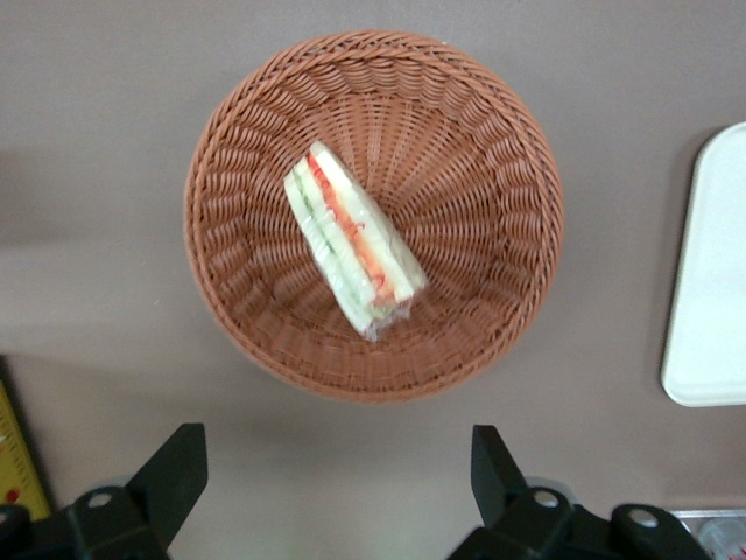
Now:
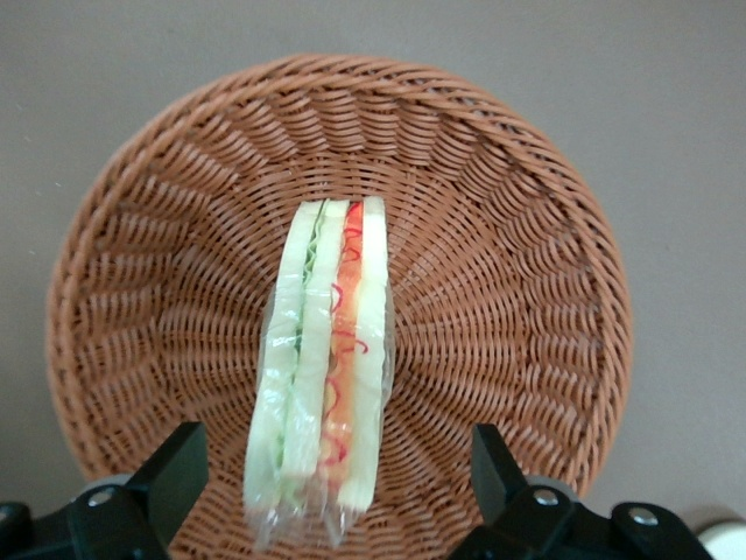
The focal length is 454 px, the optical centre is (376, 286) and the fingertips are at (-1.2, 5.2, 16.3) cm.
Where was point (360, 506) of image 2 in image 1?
[408, 296]
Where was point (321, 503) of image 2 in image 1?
[391, 309]
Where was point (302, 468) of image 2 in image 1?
[369, 298]
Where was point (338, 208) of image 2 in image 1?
[302, 165]
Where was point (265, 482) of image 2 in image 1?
[360, 316]
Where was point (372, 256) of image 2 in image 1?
[334, 177]
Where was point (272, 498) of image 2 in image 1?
[367, 320]
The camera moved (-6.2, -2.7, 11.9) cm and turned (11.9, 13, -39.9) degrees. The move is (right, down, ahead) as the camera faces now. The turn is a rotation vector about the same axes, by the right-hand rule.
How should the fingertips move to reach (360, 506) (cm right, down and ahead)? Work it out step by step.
In image 1: (408, 296)
Lens distortion: small
Without the rotation = (408, 296) rotated by (-11.9, -13, 39.9) degrees = (265, 369)
Disparity in y = 369 − 506 = -137 px
Pixels from centre = 369 − 286 = 83 px
Depth = (focal length × move down − pixels from centre × move ahead) ÷ disparity = (454 × (-2.7) − 83 × 11.9) ÷ (-137) = (-1225.8 − 987.7) ÷ (-137) = -2213.5 ÷ (-137) = 16.2 cm
Right of the camera = (x − centre x) × depth ÷ focal length = (360 − 376) × 16.2 ÷ 454 = -0.6 cm
Down from the camera = (y − centre y) × depth ÷ focal length = (506 − 286) × 16.2 ÷ 454 = 7.9 cm
From the fingertips = (right, down, depth) − fingertips = (-0.6, 7.9, 16.2) − (-1.2, 5.2, 16.3) = (0.6, 2.7, -0.1) cm
Would the fingertips close on that exact spot? no
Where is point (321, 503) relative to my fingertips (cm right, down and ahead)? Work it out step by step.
In image 1: (391, 309)
Lens distortion: small
Without the rotation = (391, 309) rotated by (-11.9, -13, 39.9) degrees = (241, 369)
Disparity in y = 369 − 503 = -134 px
Pixels from centre = 369 − 286 = 83 px
Depth = (focal length × move down − pixels from centre × move ahead) ÷ disparity = (454 × (-2.7) − 83 × 11.9) ÷ (-134) = (-1225.8 − 987.7) ÷ (-134) = -2213.5 ÷ (-134) = 16.5 cm
Right of the camera = (x − centre x) × depth ÷ focal length = (321 − 376) × 16.5 ÷ 454 = -2.0 cm
Down from the camera = (y − centre y) × depth ÷ focal length = (503 − 286) × 16.5 ÷ 454 = 7.9 cm
From the fingertips = (right, down, depth) − fingertips = (-2.0, 7.9, 16.5) − (-1.2, 5.2, 16.3) = (-0.8, 2.7, 0.2) cm
Would the fingertips close on that exact spot? no
